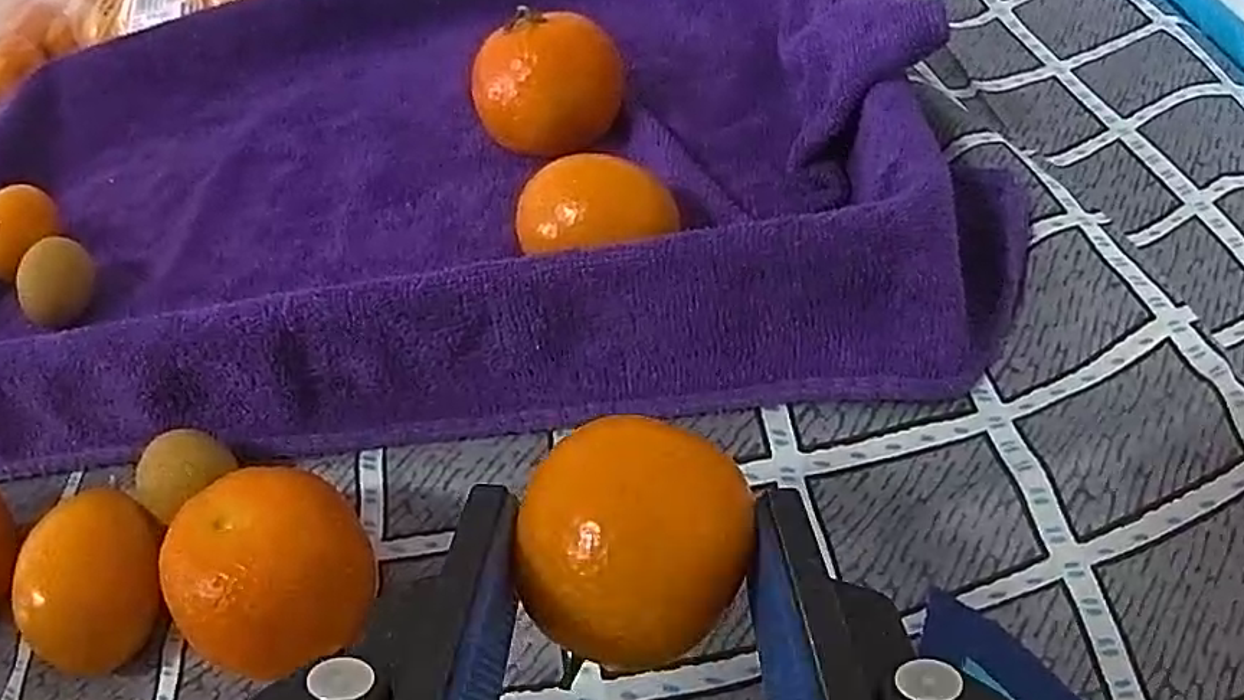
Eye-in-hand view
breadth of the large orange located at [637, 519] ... 3 centimeters
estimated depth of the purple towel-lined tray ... 26 centimeters
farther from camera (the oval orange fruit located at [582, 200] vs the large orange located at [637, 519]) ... The oval orange fruit
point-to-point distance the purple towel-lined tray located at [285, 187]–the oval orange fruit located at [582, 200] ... 13 centimeters
